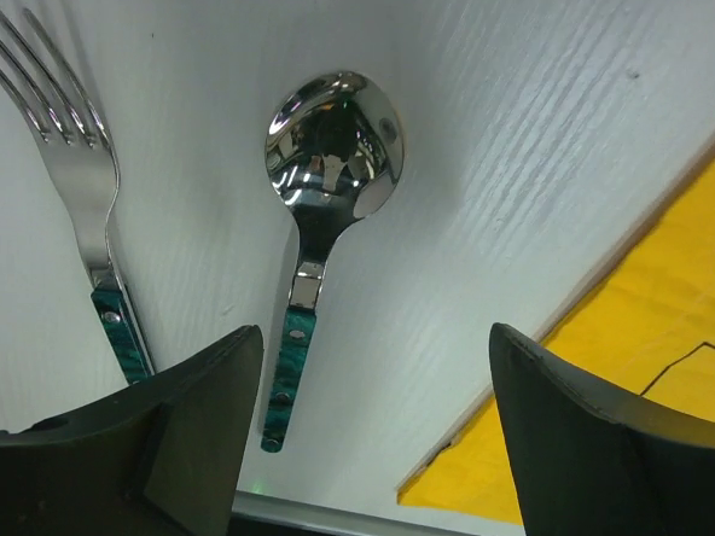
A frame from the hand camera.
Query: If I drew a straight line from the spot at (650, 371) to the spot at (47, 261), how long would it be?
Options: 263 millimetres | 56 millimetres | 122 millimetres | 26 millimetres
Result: 263 millimetres
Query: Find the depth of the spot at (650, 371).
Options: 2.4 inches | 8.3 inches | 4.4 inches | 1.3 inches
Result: 8.3 inches
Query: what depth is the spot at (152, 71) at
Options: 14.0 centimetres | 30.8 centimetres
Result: 14.0 centimetres
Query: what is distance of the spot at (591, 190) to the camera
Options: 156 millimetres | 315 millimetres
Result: 156 millimetres
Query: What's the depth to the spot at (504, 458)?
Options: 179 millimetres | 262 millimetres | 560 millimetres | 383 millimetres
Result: 262 millimetres
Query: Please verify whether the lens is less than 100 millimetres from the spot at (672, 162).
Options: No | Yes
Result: No
